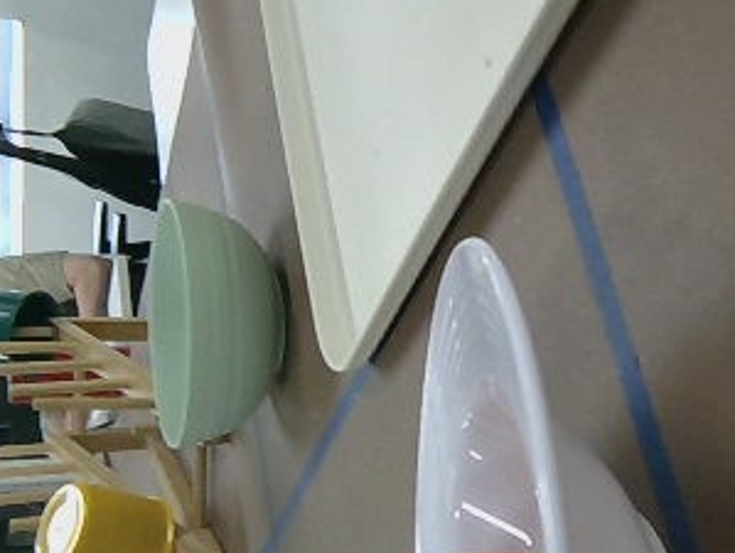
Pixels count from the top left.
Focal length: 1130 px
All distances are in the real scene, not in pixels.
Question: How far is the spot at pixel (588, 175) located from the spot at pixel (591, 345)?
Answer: 1.8 in

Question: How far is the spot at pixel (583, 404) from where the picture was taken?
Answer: 11.9 in

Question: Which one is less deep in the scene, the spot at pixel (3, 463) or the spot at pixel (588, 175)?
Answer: the spot at pixel (588, 175)

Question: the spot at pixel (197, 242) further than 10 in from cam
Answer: yes

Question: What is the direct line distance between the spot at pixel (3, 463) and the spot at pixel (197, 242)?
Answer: 23.7 in

